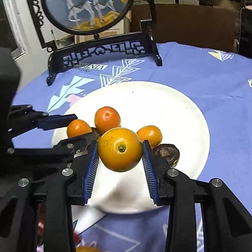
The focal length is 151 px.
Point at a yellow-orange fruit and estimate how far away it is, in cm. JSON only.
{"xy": [120, 153], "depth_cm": 10.2}
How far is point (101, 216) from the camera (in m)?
0.163
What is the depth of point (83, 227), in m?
0.151
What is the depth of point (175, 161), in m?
0.181
